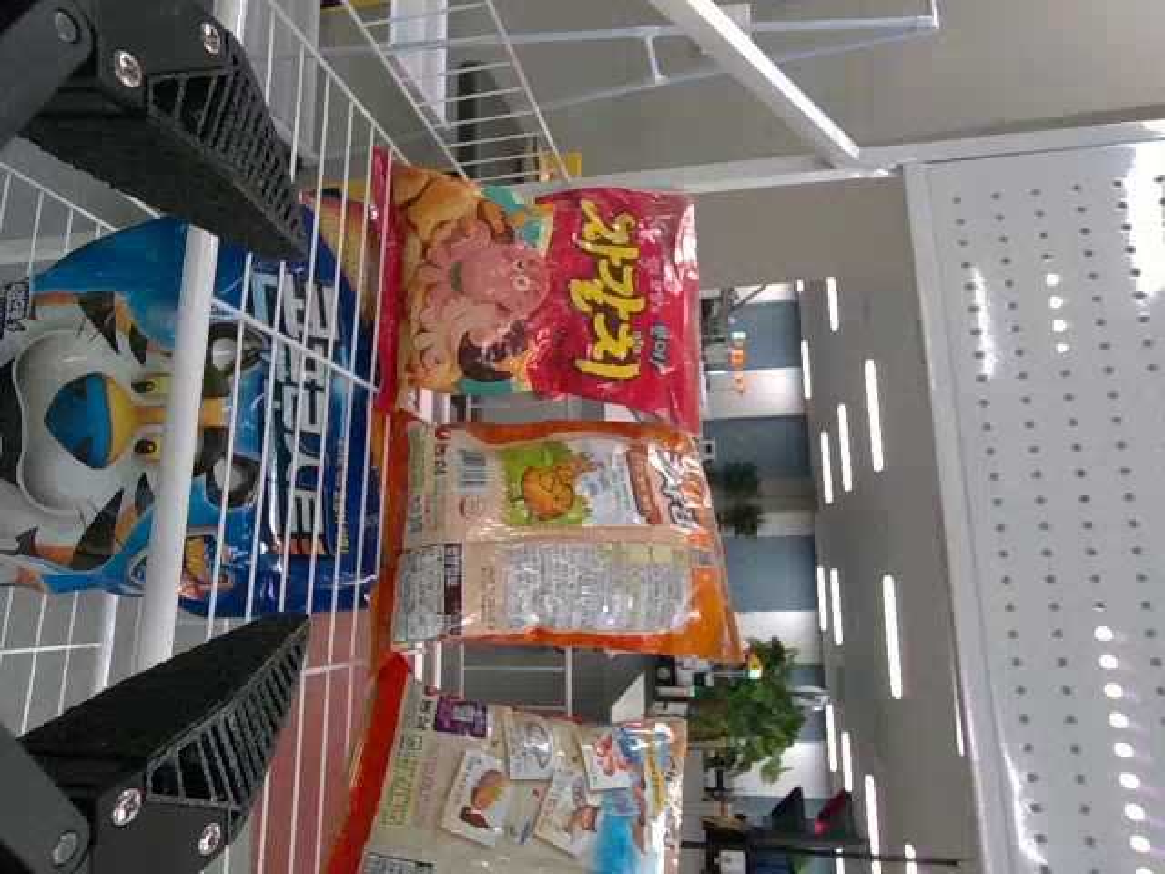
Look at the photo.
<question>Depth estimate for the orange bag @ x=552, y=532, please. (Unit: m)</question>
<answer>Its depth is about 0.422 meters.</answer>
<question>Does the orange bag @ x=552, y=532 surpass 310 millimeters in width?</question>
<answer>no</answer>
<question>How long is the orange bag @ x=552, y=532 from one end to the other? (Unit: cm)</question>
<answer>I'd guess 20.7 centimeters.</answer>
